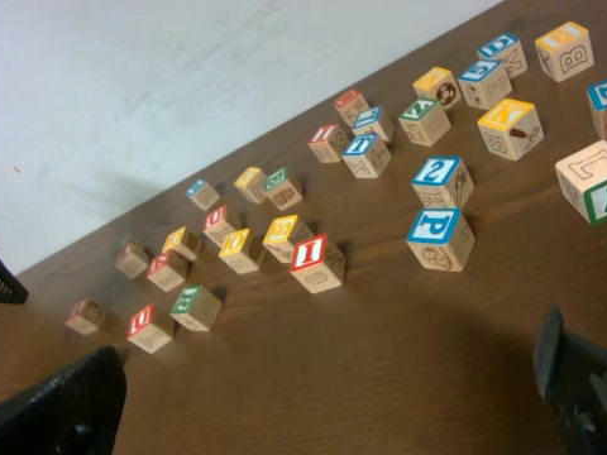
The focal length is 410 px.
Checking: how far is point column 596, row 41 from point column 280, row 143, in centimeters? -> 37.6 cm.
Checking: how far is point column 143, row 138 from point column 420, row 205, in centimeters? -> 50.3 cm.
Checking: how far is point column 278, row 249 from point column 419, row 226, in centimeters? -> 13.9 cm.
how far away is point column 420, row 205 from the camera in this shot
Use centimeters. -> 32.9 cm.
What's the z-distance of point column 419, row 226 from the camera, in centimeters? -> 27.0 cm.
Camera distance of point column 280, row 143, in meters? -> 0.580 m.
